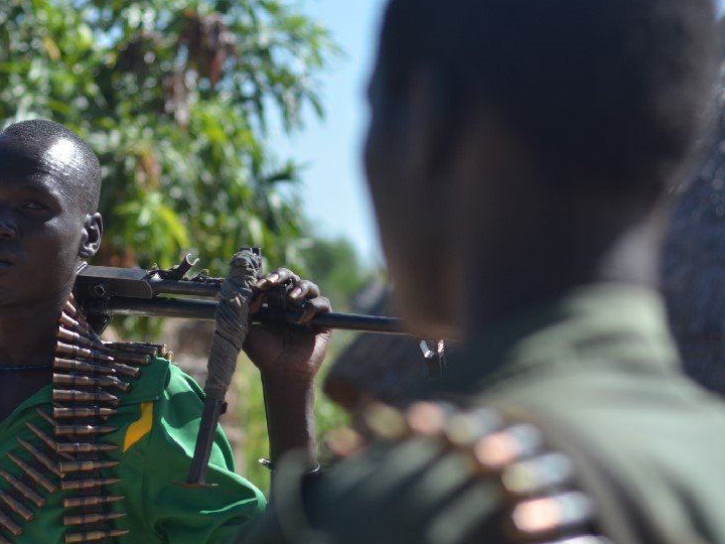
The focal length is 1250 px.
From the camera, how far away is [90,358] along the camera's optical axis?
3.36 metres

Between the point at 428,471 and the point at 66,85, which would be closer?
the point at 428,471

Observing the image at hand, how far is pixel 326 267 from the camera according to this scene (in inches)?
1734

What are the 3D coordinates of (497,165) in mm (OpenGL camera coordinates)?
(141, 111, -1322)

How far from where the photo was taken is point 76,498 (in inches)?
126

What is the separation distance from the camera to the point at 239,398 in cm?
1424

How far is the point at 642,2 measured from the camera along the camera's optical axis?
51.6 inches

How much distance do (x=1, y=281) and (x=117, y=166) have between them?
4642 millimetres

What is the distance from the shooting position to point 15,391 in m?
3.48

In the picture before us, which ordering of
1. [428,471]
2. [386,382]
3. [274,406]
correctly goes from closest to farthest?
[428,471]
[274,406]
[386,382]

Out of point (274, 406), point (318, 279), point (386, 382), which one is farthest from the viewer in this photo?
point (318, 279)

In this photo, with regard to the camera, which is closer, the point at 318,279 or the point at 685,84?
the point at 685,84

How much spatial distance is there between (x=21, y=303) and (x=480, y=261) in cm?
233

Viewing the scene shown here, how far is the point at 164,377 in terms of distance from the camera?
11.0ft

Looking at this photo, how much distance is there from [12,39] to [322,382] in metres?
5.72

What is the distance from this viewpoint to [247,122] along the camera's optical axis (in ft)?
29.7

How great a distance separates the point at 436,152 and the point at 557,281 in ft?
0.61

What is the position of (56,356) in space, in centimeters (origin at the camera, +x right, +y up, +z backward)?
(-83, -23, -334)

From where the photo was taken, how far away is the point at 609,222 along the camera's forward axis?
1.34 metres

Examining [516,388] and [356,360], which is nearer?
[516,388]

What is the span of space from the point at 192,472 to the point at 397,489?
1803 millimetres

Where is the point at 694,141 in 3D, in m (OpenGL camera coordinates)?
(0.36, 0.14, -1.38)

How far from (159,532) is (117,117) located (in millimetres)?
5434
